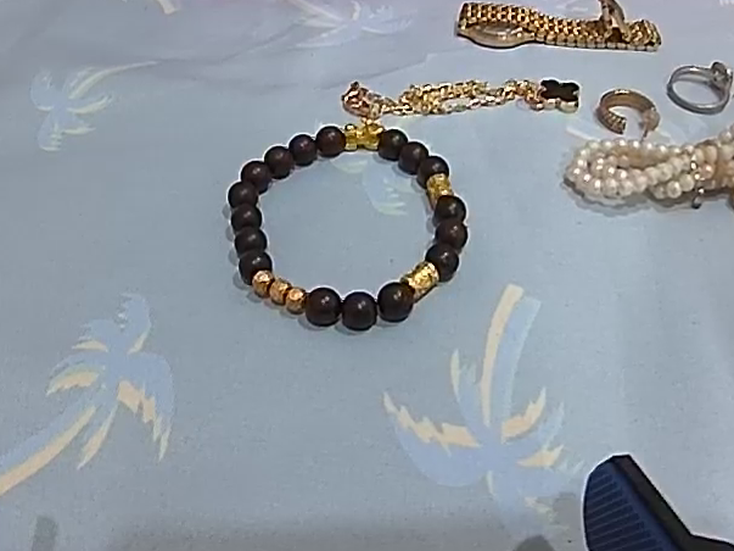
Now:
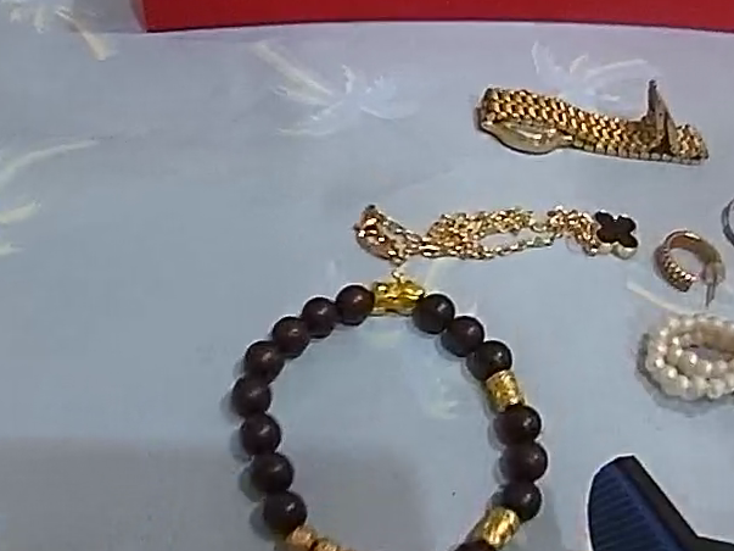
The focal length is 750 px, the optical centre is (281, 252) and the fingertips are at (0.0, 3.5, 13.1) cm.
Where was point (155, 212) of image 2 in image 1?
[194, 100]
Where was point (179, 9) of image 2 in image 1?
out of view
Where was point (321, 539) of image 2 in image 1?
[277, 279]
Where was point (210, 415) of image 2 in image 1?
[214, 216]
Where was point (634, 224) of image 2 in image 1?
[577, 87]
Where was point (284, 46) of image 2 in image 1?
out of view
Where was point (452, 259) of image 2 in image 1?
[416, 114]
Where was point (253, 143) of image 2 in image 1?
[274, 54]
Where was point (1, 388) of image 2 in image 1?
[69, 213]
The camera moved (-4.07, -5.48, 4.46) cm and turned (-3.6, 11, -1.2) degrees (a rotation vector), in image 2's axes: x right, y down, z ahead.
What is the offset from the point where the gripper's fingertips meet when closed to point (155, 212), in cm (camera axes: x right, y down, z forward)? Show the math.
Same point in image 1: (194, 100)
Lens distortion: small
Corrected for the turn = (194, 100) rotated by (3.6, -11, 1.2) degrees = (44, 39)
Parallax in y = 39 − 212 = -173 px
Pixels from centre = 39 − 252 = -213 px
Depth = (focal length × move down − pixels from centre × move ahead) ÷ parallax = (750 × (-5.48) − (-213) × 4.46) ÷ (-173) = (-4110 − (-949.98)) ÷ (-173) = -3160.02 ÷ (-173) = 18.3 cm
Right of the camera = (x − centre x) × depth ÷ focal length = (155 − 281) × 18.3 ÷ 750 = -3.1 cm
Down from the camera = (y − centre y) × depth ÷ focal length = (212 − 252) × 18.3 ÷ 750 = -1.0 cm
From the fingertips = (right, down, depth) − fingertips = (-3.1, -1.0, 18.3) − (0.0, 3.5, 13.1) = (-3.1, -4.5, 5.2) cm
Between the fingers? no
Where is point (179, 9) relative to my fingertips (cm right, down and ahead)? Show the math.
Same point in image 1: out of view, so can't triangulate
Depth ≈ 22.4 cm
Right of the camera ≈ -3.2 cm
Down from the camera ≈ -7.6 cm
From the fingertips = (right, down, depth) − fingertips = (-3.2, -7.6, 22.4) − (0.0, 3.5, 13.1) = (-3.2, -11.1, 9.3) cm
Between the fingers? no
